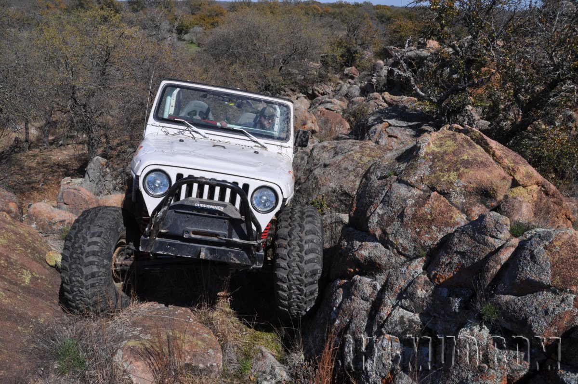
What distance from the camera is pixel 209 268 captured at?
4008mm

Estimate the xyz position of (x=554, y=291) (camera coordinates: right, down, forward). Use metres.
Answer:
(1.62, 0.61, 2.67)

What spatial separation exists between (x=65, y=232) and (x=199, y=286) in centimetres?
240

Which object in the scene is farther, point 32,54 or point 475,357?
point 32,54

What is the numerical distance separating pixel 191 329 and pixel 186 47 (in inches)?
746

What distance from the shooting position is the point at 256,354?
396 cm

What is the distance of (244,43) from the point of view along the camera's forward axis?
18906 millimetres

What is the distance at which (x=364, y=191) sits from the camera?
4508 millimetres

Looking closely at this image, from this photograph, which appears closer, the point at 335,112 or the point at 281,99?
the point at 281,99

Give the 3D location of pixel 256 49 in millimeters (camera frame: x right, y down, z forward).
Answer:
(-1384, -6068, 18625)

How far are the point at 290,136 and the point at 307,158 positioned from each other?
2.36 meters

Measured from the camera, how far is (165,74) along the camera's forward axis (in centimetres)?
1105

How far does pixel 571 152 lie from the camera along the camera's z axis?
640 centimetres

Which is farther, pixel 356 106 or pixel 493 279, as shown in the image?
pixel 356 106

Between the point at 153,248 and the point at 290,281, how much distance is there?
1.15 metres

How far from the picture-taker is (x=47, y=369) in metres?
3.11

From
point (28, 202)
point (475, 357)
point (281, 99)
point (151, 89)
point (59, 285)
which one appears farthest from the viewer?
point (151, 89)

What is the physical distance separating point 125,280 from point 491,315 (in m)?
3.08

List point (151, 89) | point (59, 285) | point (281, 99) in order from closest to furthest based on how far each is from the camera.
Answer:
point (59, 285) → point (281, 99) → point (151, 89)

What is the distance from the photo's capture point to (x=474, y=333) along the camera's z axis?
2.83m

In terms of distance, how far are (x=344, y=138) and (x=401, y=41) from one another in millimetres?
11638

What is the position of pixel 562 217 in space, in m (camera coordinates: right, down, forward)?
(2.65, 0.25, 4.24)

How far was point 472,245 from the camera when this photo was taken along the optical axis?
3.25 m
